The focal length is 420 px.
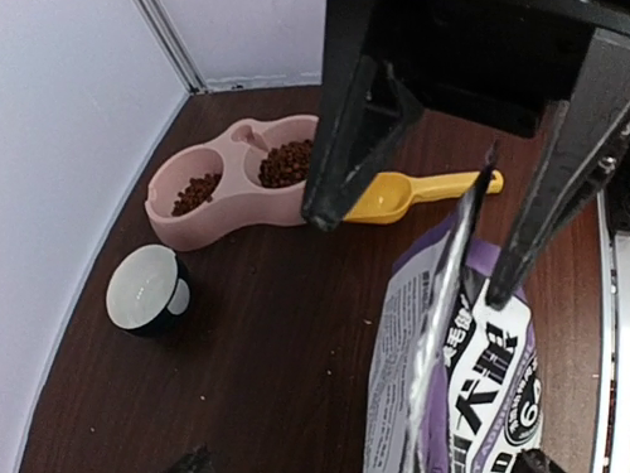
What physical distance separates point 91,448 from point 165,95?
631mm

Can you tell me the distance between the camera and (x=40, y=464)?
0.460m

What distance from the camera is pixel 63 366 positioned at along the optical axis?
53.7 cm

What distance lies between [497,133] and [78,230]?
65.0 centimetres

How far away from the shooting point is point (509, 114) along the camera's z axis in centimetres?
14.2

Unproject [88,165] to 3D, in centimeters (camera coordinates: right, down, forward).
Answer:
(-37.4, -11.8, 63.0)

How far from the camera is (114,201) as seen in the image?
68.5 centimetres

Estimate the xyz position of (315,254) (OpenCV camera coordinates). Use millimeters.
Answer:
(1, 21, 505)

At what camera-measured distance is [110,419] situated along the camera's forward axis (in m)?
0.467

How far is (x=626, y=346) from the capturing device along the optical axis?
0.335 metres

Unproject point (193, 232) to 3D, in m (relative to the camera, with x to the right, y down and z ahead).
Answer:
(-0.161, -0.006, 0.548)

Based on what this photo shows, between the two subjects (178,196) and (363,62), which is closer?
(363,62)

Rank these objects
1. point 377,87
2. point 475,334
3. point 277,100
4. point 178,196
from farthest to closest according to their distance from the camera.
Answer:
point 277,100 > point 178,196 > point 475,334 > point 377,87

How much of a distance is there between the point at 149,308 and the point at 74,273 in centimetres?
21.0

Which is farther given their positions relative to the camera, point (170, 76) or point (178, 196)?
point (170, 76)

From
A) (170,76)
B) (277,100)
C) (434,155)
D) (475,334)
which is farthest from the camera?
(170,76)

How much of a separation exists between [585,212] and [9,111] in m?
0.772

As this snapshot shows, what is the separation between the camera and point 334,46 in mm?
126

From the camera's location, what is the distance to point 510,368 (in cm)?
18.6

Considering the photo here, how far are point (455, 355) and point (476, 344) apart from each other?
0.013 metres

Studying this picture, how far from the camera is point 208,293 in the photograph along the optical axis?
20.56 inches

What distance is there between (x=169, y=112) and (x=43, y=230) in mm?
347

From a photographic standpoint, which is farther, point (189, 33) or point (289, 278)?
point (189, 33)
